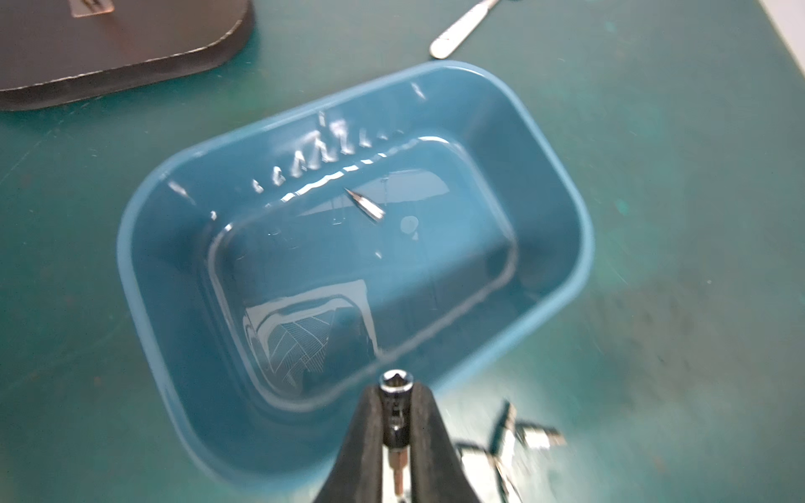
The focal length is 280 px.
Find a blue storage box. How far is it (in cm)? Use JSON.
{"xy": [286, 296], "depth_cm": 19.3}
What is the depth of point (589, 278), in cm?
23.9
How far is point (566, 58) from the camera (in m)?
0.295
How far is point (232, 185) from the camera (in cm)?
17.2
